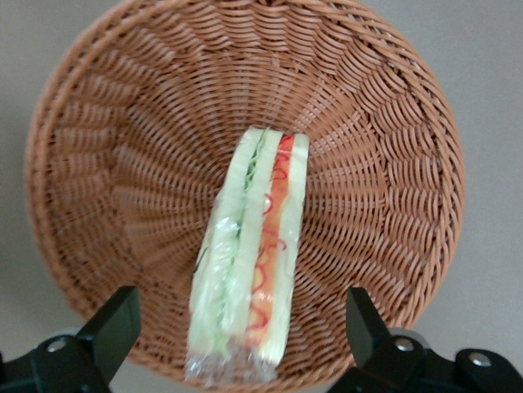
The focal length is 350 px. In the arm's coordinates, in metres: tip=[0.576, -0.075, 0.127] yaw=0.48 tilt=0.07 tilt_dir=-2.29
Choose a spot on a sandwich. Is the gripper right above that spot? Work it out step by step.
Sandwich: pixel (252, 257)
Spot straight below the gripper: (252, 267)
Gap right in the image ≈ 0.000 m
Gap up in the image ≈ 0.003 m
Image right, in the arm's axes = (cos(yaw), sin(yaw)) = (cos(0.48), sin(0.48)) = (0.887, 0.462)
Image up, in the arm's axes = (-sin(yaw), cos(yaw)) = (-0.462, 0.887)
Move = gap right × image right + gap up × image up = 0.000 × (0.887, 0.462) + 0.003 × (-0.462, 0.887) = (-0.001, 0.003) m
Target = tip + move = (0.576, -0.075) + (-0.001, 0.003) = (0.575, -0.072) m
Length of the move = √((-0.001)² + 0.003²) = 0.003 m
Lined up (within 0.02 m)? 0.003 < 0.02, so yes
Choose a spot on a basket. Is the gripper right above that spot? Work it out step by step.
Basket: pixel (116, 138)
Spot straight below the gripper: (252, 267)
Gap right in the image ≈ -0.115 m
Gap up in the image ≈ 0.062 m
Image right, in the arm's axes = (cos(yaw), sin(yaw)) = (cos(0.48), sin(0.48)) = (0.887, 0.462)
Image up, in the arm's axes = (-sin(yaw), cos(yaw)) = (-0.462, 0.887)
Move = gap right × image right + gap up × image up = -0.115 × (0.887, 0.462) + 0.062 × (-0.462, 0.887) = (-0.131, 0.002) m
Target = tip + move = (0.576, -0.075) + (-0.131, 0.002) = (0.445, -0.073) m
Length of the move = √((-0.131)² + 0.002²) = 0.131 m
Lined up (within 0.02 m)? 0.131 ≥ 0.02, so no
